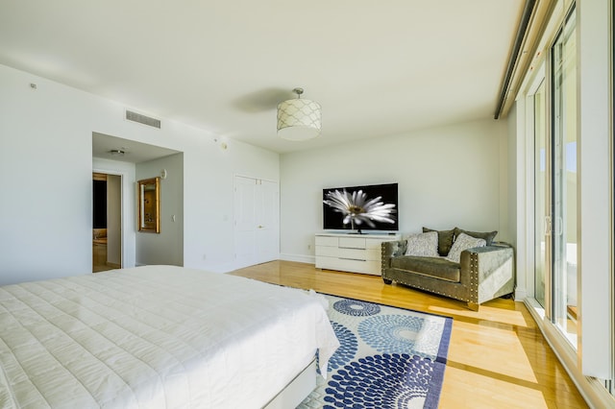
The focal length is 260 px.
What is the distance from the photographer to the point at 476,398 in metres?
1.59

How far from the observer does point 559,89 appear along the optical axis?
2193mm

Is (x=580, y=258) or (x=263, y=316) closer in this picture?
(x=263, y=316)

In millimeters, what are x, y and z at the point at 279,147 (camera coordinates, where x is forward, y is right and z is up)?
(5852, -631, 1273)

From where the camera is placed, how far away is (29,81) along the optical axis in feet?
9.29

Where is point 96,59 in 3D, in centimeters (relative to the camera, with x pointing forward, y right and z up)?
(255, -205, 141)

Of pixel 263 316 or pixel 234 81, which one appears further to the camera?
pixel 234 81

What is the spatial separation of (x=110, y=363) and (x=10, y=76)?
3.56 meters

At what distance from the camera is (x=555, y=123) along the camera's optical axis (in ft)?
7.47

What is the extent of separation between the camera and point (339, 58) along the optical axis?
2.54 meters

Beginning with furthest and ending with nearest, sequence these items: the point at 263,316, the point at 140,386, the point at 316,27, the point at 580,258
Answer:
the point at 316,27
the point at 580,258
the point at 263,316
the point at 140,386

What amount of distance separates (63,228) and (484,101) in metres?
5.49

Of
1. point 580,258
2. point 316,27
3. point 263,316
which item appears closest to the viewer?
point 263,316

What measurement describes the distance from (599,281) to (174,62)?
3677 mm

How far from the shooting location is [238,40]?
2293 mm

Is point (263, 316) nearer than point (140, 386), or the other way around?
point (140, 386)

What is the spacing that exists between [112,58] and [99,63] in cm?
22

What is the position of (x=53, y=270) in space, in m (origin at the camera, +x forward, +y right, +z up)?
(2.97, -2.87, -0.74)

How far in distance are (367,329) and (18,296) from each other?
2.59m

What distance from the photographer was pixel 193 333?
3.57 feet

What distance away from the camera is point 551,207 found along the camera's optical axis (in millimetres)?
2266

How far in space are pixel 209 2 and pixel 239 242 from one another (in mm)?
4168

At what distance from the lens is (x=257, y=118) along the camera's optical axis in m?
4.10
